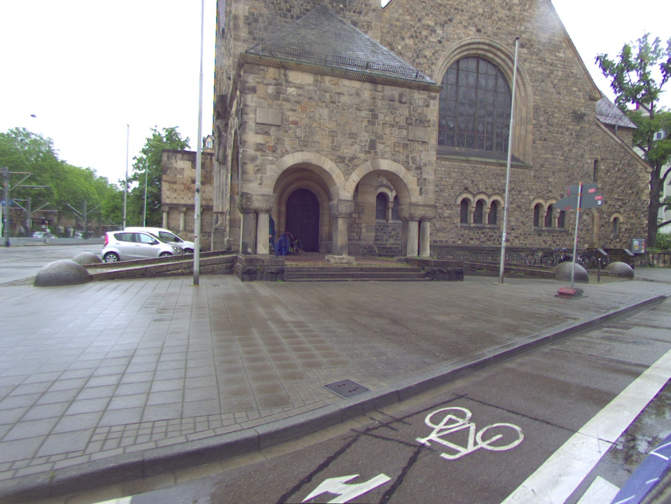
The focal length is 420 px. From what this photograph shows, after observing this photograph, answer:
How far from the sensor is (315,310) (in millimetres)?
7830

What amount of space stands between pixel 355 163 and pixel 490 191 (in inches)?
523

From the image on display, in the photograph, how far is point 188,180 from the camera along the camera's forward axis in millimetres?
27282

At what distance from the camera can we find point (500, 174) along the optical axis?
25.0 metres

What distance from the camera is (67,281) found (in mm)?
10469

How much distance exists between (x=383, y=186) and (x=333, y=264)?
32.8 ft

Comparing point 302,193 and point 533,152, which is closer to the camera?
point 302,193

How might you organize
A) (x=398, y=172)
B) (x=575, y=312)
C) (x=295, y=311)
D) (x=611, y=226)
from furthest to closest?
(x=611, y=226)
(x=398, y=172)
(x=575, y=312)
(x=295, y=311)

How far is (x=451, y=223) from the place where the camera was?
2372cm

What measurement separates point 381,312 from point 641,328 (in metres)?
4.90

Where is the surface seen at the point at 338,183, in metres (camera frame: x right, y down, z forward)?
(0.08, -2.22, 14.04)

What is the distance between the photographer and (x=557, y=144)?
25.9m

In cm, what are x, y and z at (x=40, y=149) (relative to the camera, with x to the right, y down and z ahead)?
(-5662, -1887, 7868)

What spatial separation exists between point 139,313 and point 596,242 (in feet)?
99.3

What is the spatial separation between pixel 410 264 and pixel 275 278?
517 centimetres

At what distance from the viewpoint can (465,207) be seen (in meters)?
24.5

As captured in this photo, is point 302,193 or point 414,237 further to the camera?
point 302,193

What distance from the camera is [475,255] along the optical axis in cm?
2416

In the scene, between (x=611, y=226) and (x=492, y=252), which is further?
(x=611, y=226)

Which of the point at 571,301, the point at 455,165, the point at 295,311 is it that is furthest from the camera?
the point at 455,165

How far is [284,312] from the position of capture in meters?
7.46

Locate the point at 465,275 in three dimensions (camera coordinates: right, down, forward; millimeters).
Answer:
(4832, 838, 15566)

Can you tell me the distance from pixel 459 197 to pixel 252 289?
1702 centimetres
